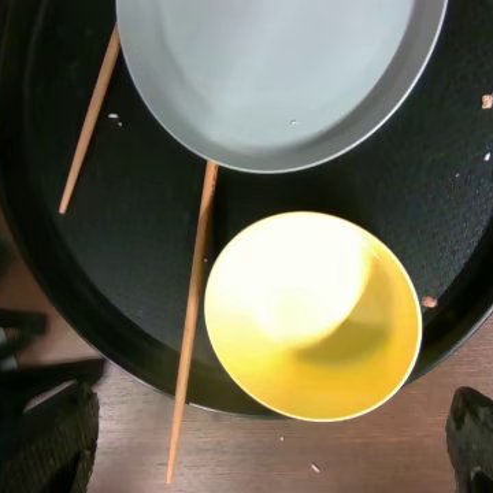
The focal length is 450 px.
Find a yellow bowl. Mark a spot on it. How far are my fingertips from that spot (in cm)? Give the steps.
Where the fingertips would meet: at (269, 408), depth ≈ 9.5 cm
Yellow bowl: at (311, 307), depth ≈ 28.6 cm
Forward = object depth - fingertip depth = 28.6 - 9.5 = 19.1 cm
Right of the fingertips ≈ 2.7 cm
Down from the fingertips ≈ 0.5 cm
Straight-line distance = sqrt(forward^2 + right^2 + down^2) = sqrt(19.1^2 + 2.7^2 + 0.5^2) = 19.3 cm
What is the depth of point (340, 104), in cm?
25.4
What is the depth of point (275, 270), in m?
0.282
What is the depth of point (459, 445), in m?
0.089
